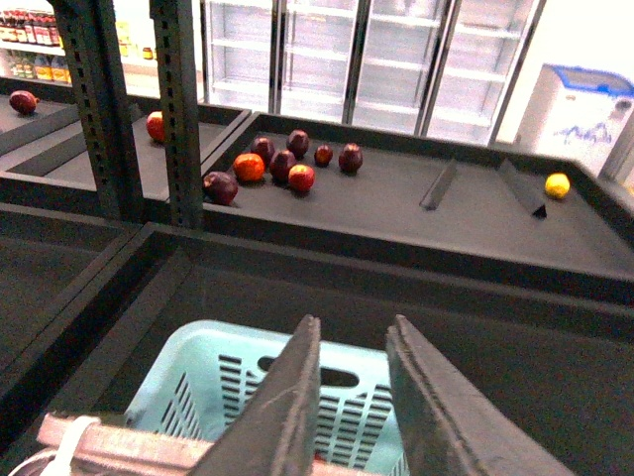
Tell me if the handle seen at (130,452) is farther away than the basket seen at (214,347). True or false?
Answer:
False
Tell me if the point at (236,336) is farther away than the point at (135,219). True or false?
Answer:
False
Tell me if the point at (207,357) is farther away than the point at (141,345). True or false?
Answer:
False
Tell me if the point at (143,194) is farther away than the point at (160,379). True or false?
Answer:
True
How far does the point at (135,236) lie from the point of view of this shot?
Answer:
About 74.7 centimetres
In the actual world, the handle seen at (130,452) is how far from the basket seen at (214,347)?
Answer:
About 22.2 centimetres
